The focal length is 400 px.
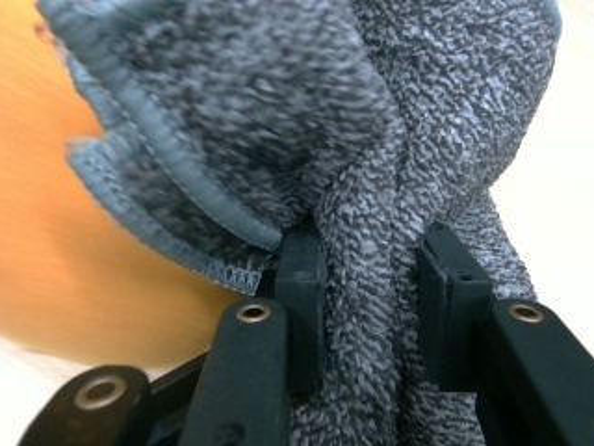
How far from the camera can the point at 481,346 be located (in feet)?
0.226

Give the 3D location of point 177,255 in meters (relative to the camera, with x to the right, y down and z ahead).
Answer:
(-0.026, 0.007, 0.092)

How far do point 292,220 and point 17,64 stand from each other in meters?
0.069

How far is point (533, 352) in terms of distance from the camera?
0.057m

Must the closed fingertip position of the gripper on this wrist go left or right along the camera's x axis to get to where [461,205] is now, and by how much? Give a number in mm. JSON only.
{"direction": "right", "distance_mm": 21}

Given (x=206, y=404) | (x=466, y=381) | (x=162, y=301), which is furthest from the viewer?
(x=162, y=301)

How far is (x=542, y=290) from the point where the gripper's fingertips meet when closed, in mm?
128

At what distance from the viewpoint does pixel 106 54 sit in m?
0.076

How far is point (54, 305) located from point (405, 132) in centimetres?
9.3

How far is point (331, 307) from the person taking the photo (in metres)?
0.079

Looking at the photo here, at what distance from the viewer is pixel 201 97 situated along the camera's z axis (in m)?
0.078

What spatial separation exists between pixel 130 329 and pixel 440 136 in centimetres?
9.2

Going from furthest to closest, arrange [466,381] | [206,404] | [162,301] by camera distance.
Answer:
1. [162,301]
2. [466,381]
3. [206,404]

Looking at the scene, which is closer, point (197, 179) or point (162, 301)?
point (197, 179)

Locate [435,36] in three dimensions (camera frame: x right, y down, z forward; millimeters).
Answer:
(31, -42, 87)

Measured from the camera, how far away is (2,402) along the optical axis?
0.140 metres

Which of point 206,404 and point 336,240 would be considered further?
point 336,240

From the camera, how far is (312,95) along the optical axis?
7.8cm

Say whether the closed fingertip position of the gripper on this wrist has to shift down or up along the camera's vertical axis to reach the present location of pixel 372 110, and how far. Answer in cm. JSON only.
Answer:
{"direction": "up", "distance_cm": 2.9}

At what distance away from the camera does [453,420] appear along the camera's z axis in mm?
79

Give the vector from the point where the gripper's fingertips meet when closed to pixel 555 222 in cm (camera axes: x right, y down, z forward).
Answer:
(12.0, -0.7, 9.3)

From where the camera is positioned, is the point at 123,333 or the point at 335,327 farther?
the point at 123,333

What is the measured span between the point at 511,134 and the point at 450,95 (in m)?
0.018

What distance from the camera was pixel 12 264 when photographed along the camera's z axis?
0.100 m

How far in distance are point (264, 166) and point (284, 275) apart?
0.080 ft

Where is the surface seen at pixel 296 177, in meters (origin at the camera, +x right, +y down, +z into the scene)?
(0.000, -0.010, 0.087)
